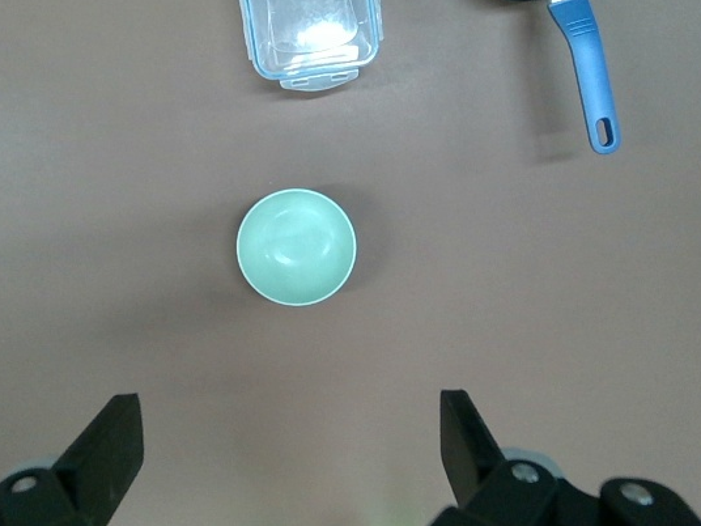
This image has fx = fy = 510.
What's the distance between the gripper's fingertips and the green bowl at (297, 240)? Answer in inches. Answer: roughly 17.6 inches
